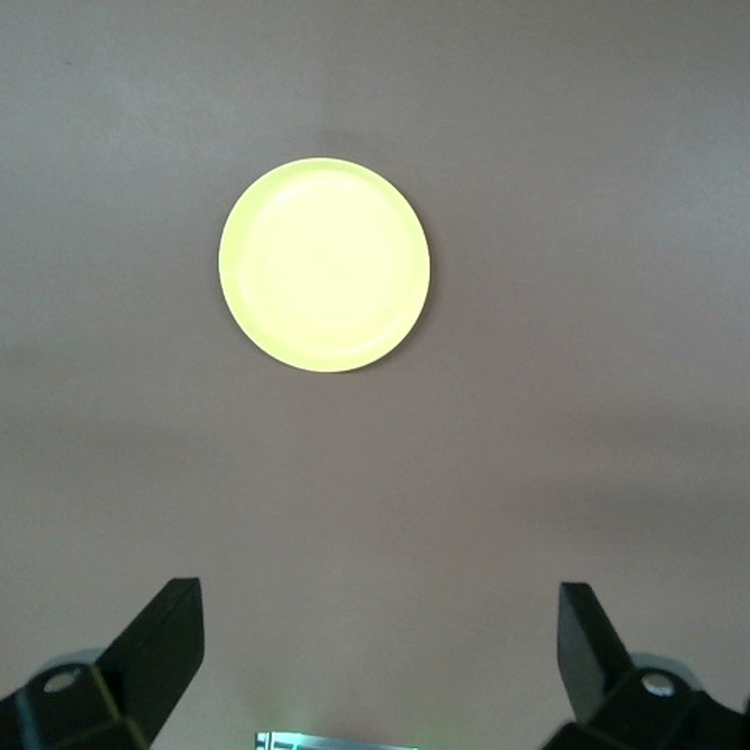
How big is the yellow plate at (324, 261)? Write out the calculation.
Physical size ≈ 18.5 cm
Edges: (324, 158), (324, 371)
Size in the image = 371 − 158 = 213 px
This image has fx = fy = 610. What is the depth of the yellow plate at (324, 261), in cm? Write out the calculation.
Distance from the camera = focal length × physical size / size in the image = 610 × 18.5 / 213 = 53.0 cm
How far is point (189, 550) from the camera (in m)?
0.61
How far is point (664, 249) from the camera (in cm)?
53.1
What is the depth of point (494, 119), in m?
0.51
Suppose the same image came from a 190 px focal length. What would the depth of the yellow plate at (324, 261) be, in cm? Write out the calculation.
Distance from the camera = focal length × physical size / size in the image = 190 × 18.5 / 213 = 16.5 cm
